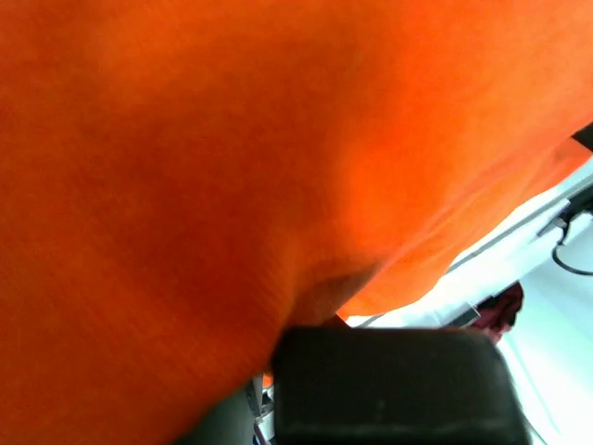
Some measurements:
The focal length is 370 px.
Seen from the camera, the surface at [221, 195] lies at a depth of 3.1 in.
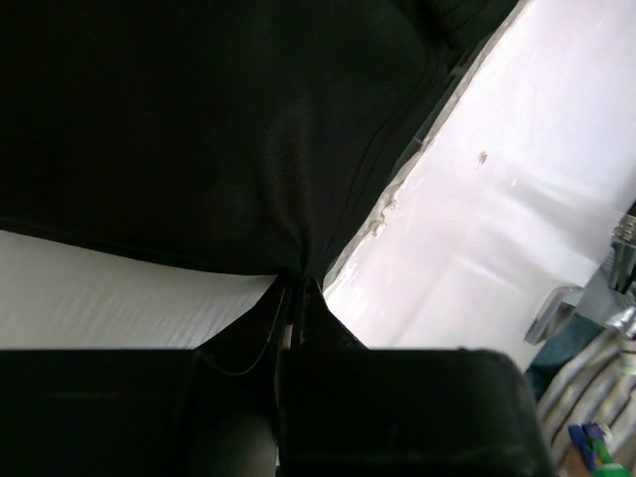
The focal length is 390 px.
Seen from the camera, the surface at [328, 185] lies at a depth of 5.4 in.
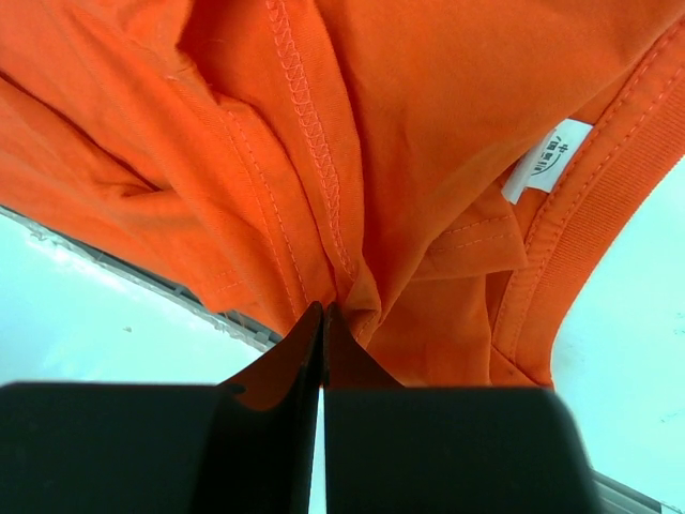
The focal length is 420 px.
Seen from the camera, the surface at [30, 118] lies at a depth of 7.0 in.
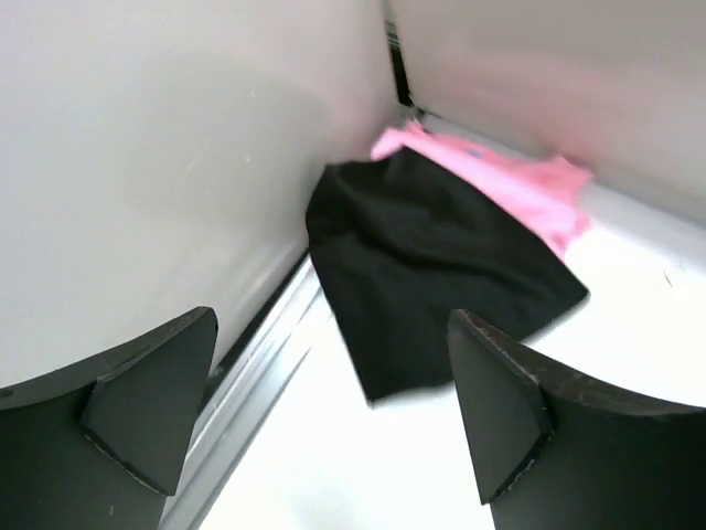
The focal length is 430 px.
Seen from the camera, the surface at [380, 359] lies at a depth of 16.7 in.
